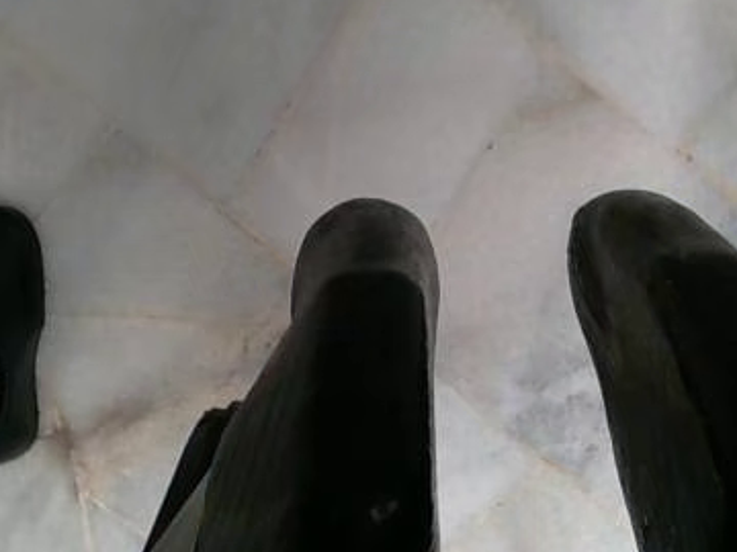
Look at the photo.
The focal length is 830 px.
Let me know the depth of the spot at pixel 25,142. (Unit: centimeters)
64.1 centimeters
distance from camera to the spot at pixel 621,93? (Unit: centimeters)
63.0 centimeters
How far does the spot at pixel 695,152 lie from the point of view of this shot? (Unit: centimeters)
63.5 centimeters
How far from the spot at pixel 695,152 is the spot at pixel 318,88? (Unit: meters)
0.298 meters
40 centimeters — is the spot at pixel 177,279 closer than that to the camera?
nope
